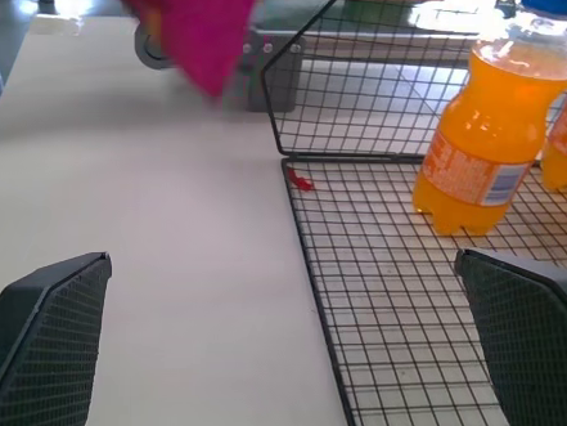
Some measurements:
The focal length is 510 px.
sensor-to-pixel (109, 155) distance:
38.0 cm
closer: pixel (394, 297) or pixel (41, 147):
Pixel (394, 297)
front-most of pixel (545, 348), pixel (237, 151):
Pixel (545, 348)
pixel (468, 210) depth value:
34.2 cm
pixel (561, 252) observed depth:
36.0 cm
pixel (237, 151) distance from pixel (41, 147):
15.2 cm
